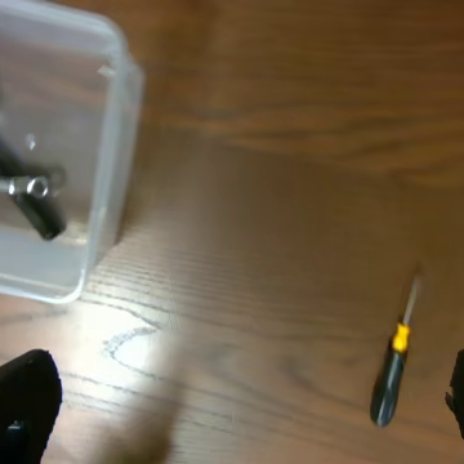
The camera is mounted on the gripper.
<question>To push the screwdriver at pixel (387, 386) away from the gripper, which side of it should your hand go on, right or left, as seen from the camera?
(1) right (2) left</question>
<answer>(2)</answer>
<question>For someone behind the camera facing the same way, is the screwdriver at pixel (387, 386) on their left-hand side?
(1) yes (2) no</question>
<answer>(2)</answer>
